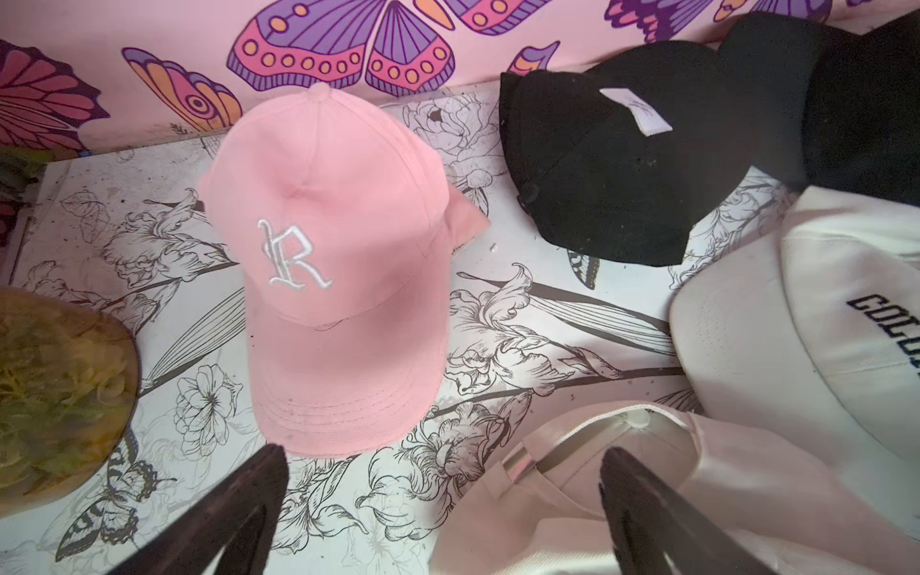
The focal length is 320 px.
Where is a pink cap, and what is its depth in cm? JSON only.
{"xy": [340, 216], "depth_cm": 17.8}
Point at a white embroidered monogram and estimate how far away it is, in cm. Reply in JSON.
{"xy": [273, 248], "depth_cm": 18.1}
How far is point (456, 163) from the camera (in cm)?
30.6
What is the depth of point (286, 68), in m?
0.314
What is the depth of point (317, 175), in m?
0.191
